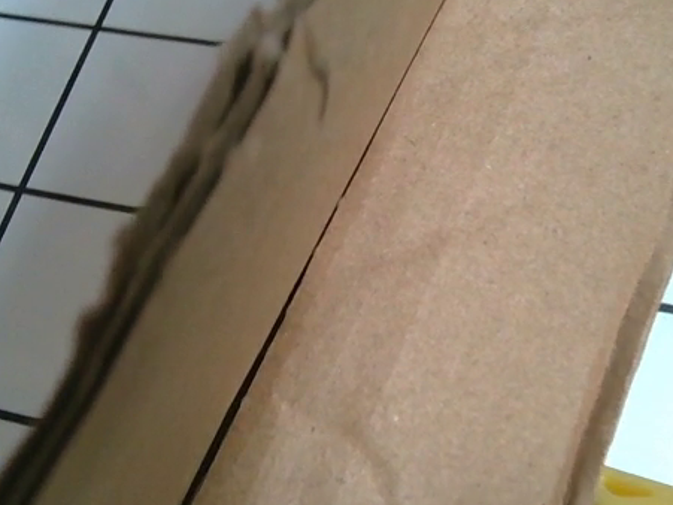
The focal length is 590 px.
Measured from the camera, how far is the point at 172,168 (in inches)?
10.91

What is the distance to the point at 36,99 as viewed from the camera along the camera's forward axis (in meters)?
0.303

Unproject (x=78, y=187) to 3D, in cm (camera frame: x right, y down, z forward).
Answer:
(-12.2, -3.1, 28.0)

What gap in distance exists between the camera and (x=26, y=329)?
253mm

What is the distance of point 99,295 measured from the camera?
0.257 metres

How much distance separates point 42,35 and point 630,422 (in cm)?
34.0

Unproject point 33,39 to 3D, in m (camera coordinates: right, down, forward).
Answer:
(-0.163, -0.114, 0.319)

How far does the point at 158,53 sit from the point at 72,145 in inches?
2.59

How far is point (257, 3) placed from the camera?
31.7 centimetres

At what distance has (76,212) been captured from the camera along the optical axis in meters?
0.275

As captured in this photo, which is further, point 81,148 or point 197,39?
point 197,39

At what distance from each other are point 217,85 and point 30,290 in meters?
0.129

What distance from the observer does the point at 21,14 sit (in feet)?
1.073

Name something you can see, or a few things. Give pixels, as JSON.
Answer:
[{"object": "double cardboard wall", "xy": [461, 286]}]

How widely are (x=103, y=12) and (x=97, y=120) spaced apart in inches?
2.82

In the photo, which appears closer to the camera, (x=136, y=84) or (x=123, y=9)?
(x=136, y=84)

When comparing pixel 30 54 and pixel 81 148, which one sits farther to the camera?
pixel 30 54

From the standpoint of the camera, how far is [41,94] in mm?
304
